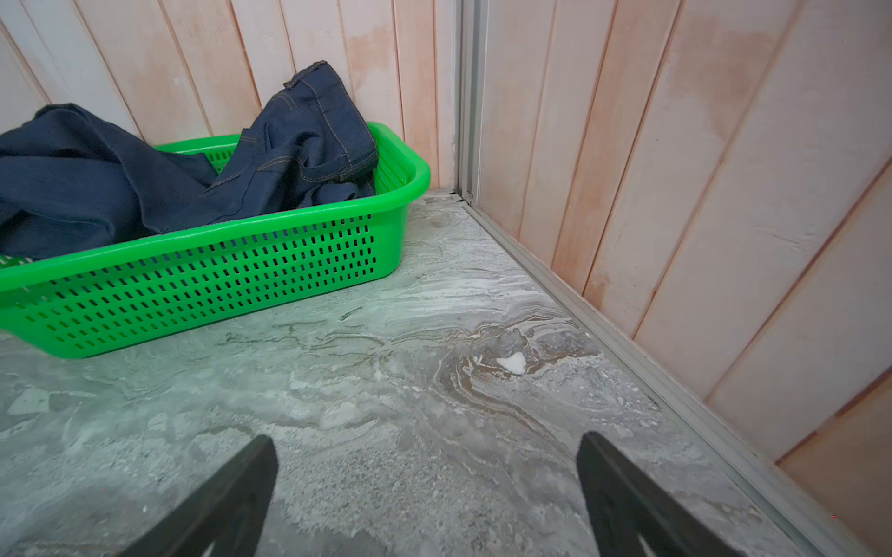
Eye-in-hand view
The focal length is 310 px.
- In the wrist view, how should the gripper be shifted to sit in line with the smooth cloth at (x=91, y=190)?
- 10.7 inches left, 1.2 inches up.
- Along the line the hand is pointing, how far ahead of the fingertips does the green basket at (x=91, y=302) lie?
- 5.1 inches.
- Is the gripper going to be short of the smooth cloth even after moving 5.4 inches in the direction it points? (Y/N)
- Y.
